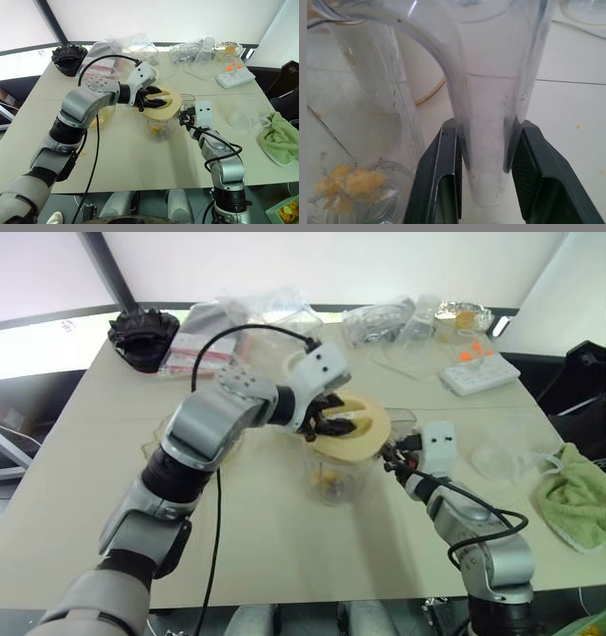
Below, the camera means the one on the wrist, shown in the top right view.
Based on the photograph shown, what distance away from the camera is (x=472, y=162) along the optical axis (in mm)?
82

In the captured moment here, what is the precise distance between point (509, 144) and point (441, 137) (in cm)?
2.8

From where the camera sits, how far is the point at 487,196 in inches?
4.18

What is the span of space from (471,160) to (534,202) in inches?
1.13

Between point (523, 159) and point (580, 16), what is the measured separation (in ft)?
1.279

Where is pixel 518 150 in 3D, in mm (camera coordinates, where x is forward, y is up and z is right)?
(74, -16, 26)

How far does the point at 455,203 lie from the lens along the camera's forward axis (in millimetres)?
66

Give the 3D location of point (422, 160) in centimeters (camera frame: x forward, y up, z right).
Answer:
(6.5, -1.7, -1.1)

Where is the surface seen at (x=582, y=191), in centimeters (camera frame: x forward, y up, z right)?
(5.8, -2.5, 4.1)

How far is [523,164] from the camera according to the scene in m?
0.069

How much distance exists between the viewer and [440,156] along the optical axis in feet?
0.214

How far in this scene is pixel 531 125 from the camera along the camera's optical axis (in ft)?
0.246

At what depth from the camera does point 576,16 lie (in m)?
0.338

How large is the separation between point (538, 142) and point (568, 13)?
1.272ft

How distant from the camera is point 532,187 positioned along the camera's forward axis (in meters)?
0.063

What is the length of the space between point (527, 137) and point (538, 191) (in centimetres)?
1.9

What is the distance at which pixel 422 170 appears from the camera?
62mm
